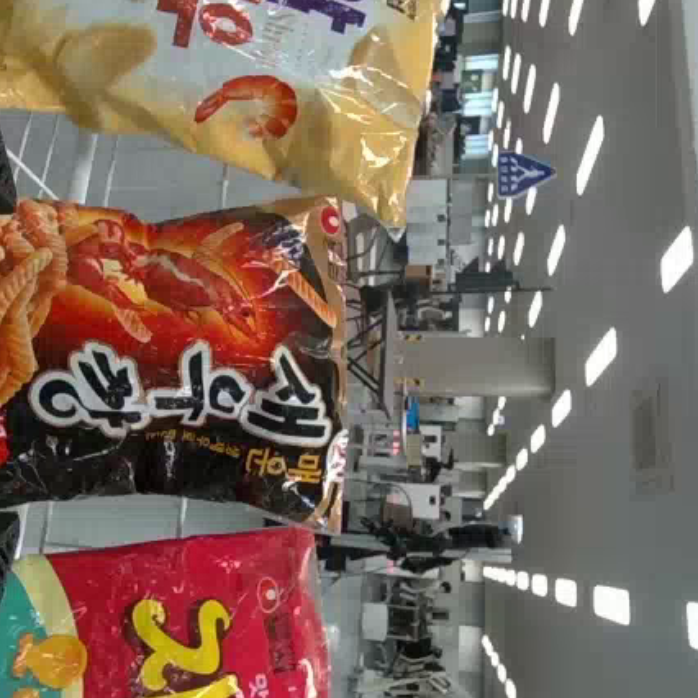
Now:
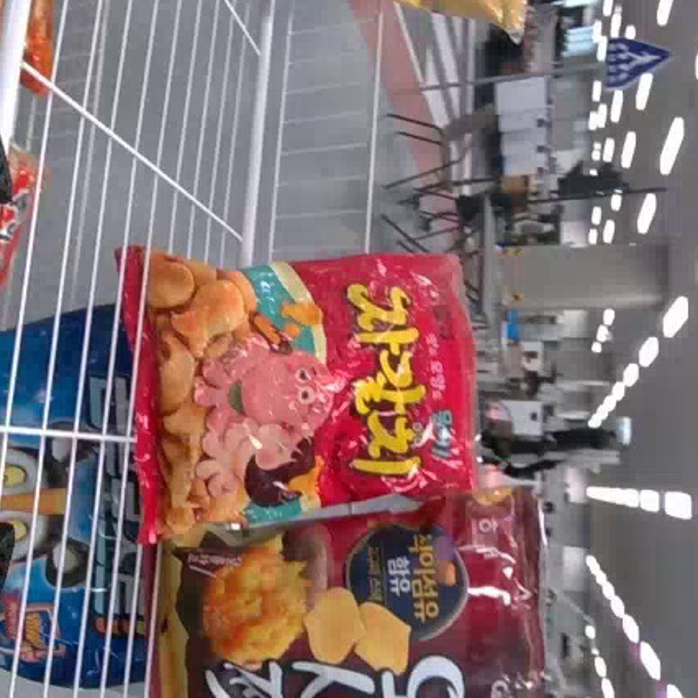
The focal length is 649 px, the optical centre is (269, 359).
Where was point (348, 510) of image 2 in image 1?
out of view
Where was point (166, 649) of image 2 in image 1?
out of view
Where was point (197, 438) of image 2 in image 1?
out of view
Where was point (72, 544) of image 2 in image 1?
out of view
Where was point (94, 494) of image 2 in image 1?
out of view
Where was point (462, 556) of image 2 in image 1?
out of view
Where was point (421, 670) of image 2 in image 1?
out of view
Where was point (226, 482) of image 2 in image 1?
out of view
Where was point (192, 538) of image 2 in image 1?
out of view
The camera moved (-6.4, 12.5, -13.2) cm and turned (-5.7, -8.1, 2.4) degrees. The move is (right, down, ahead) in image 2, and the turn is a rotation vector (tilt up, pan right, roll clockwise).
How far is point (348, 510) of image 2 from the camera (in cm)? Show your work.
In image 1: out of view, so can't triangulate
Depth ≈ 41.1 cm
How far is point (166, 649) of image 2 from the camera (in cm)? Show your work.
In image 1: out of view, so can't triangulate
Depth ≈ 40.0 cm
